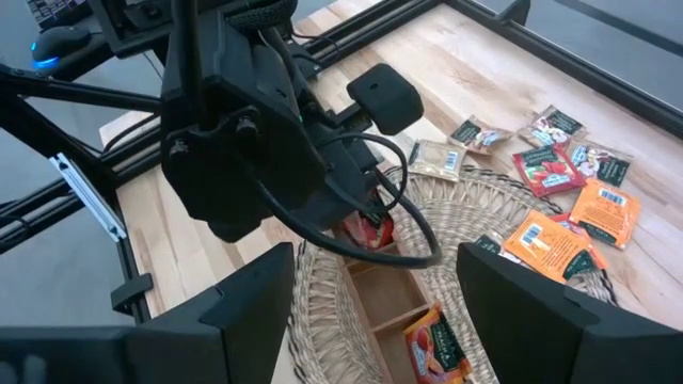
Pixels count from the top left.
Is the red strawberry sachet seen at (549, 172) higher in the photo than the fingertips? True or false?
true
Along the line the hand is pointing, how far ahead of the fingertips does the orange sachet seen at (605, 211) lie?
29.0 cm
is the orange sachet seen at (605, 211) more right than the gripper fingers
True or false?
true
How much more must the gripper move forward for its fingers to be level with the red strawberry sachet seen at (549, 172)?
34.7 cm
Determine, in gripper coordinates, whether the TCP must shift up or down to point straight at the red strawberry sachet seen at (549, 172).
down
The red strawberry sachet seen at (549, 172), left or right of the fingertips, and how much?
right 26.5 cm
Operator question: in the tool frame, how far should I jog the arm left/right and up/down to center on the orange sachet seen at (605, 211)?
right 31.0 cm, then down 11.2 cm
